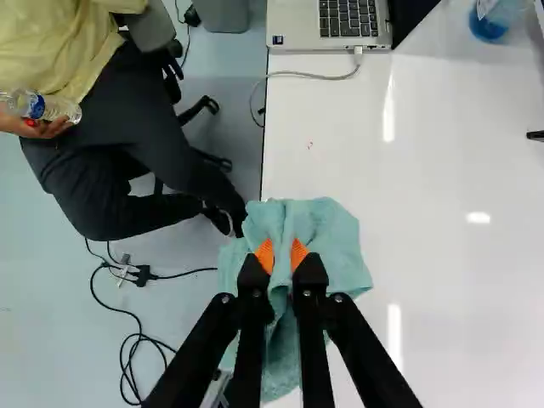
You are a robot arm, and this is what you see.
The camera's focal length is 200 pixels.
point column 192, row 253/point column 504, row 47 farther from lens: point column 192, row 253
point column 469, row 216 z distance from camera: 310 mm
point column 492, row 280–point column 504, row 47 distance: 431 mm
